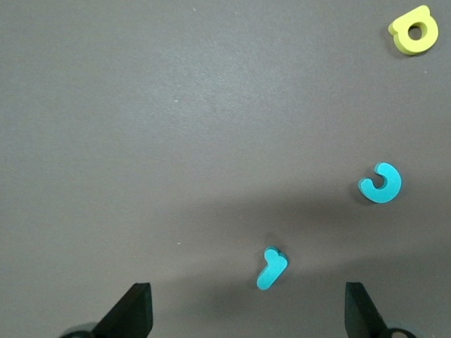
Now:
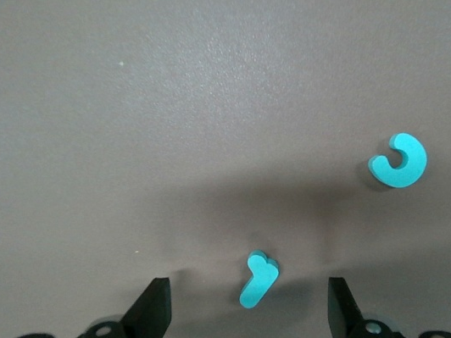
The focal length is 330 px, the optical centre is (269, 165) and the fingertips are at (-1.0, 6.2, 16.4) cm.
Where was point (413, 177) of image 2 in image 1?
[391, 195]
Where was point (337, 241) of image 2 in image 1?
[334, 241]
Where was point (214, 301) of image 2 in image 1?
[236, 284]
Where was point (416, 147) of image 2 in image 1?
[394, 173]
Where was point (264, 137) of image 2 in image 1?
[279, 161]
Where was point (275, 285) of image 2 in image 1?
[285, 273]
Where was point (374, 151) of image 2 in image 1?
[362, 175]
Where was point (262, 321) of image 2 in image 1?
[274, 300]
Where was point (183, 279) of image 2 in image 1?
[210, 268]
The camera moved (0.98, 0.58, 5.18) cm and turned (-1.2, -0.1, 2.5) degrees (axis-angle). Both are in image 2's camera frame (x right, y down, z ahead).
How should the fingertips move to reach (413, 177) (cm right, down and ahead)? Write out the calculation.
In image 1: (391, 195)
Lens distortion: small
Without the rotation = (391, 195) rotated by (1.2, 0.1, -2.5) degrees = (393, 183)
Disparity in x = 393 - 413 = -20 px
Pixels from centre = 393 - 269 = 124 px
Depth = (focal length · move right - pixels from centre · move ahead) / disparity = (330 · 0.98 - 124 · 5.18) / (-20) = (323.4 - 642.32) / (-20) = -318.92 / (-20) = 15.9 cm
Right of the camera = (x - centre x) · depth / focal length = (413 - 269) · 15.9 / 330 = 6.9 cm
Down from the camera = (y - centre y) · depth / focal length = (177 - 165) · 15.9 / 330 = 0.6 cm
From the fingertips = (right, down, depth) - fingertips = (6.9, 0.6, 15.9) - (-1.0, 6.2, 16.4) = (7.9, -5.6, -0.5) cm
If I closed now, would that point be between the fingertips? no
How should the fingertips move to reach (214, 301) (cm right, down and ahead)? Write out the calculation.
In image 1: (236, 284)
Lens distortion: small
Without the rotation = (236, 284) rotated by (1.2, 0.1, -2.5) degrees = (242, 278)
Disparity in x = 242 - 214 = 28 px
Pixels from centre = 242 - 269 = -27 px
Depth = (focal length · move right - pixels from centre · move ahead) / disparity = (330 · 0.98 - (-27) · 5.18) / 28 = (323.4 - (-139.86)) / 28 = 463.26 / 28 = 16.5 cm
Right of the camera = (x - centre x) · depth / focal length = (214 - 269) · 16.5 / 330 = -2.8 cm
Down from the camera = (y - centre y) · depth / focal length = (301 - 165) · 16.5 / 330 = 6.8 cm
From the fingertips = (right, down, depth) - fingertips = (-2.8, 6.8, 16.5) - (-1.0, 6.2, 16.4) = (-1.8, 0.6, 0.1) cm
If I closed now, would that point be between the fingertips? yes
